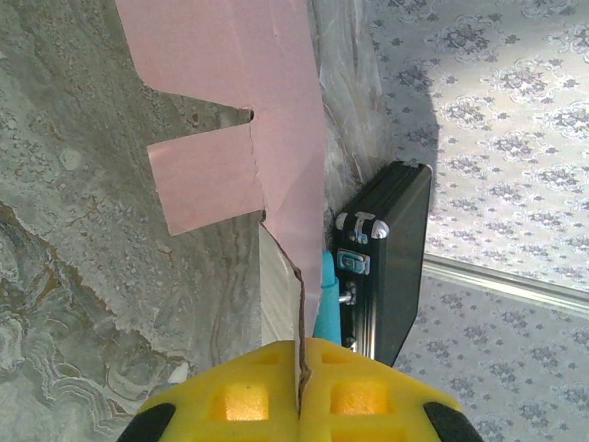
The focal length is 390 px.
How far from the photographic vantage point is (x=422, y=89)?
53.4cm

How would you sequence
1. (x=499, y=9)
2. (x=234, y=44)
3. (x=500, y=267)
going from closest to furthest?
1. (x=234, y=44)
2. (x=499, y=9)
3. (x=500, y=267)

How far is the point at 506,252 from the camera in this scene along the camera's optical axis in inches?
31.58

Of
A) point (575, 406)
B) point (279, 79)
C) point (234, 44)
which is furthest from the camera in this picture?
point (575, 406)

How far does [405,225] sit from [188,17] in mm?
363

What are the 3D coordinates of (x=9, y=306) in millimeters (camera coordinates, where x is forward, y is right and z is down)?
(179, -132, 40)

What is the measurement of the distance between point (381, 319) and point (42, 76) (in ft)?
1.454

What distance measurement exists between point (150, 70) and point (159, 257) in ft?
0.371

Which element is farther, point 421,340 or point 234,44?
point 421,340

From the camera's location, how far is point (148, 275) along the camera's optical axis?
24.7cm

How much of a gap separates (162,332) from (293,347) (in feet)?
0.688

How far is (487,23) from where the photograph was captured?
0.422m

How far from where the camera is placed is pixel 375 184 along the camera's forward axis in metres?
0.530

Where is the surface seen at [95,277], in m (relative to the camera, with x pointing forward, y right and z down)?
(0.214, -0.110, 0.031)

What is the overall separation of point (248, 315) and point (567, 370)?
0.739 metres

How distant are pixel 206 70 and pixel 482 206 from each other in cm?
60.9

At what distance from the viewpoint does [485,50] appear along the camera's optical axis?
0.449m

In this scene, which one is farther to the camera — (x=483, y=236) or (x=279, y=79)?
(x=483, y=236)

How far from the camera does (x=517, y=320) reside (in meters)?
0.843

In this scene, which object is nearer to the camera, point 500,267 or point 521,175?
point 521,175

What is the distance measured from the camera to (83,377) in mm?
221

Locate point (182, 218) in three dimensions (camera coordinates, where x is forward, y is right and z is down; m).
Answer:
(0.261, -0.075, -0.002)

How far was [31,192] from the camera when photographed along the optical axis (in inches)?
6.95
